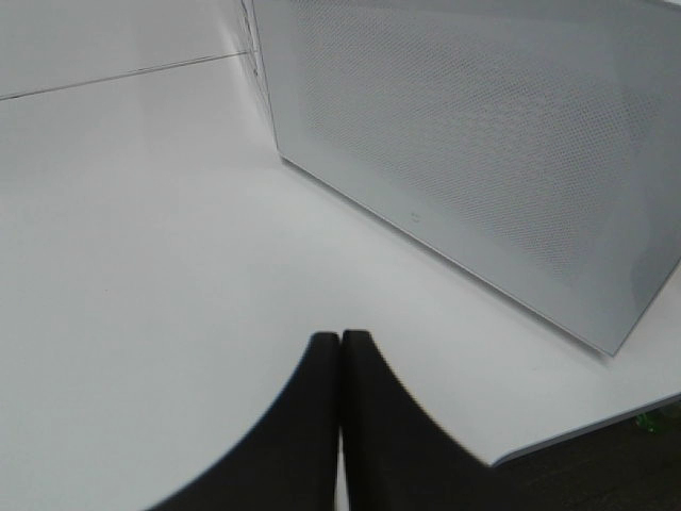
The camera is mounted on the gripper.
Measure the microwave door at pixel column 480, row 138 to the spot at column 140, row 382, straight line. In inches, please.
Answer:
about 11.8 inches
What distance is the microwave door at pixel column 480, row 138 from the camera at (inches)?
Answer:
about 13.5 inches
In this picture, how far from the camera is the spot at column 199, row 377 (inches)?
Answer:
about 15.4 inches
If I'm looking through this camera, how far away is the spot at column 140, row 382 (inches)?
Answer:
about 15.4 inches
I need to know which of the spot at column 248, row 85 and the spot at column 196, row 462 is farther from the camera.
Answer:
the spot at column 248, row 85
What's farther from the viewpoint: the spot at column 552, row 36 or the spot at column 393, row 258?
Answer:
the spot at column 393, row 258
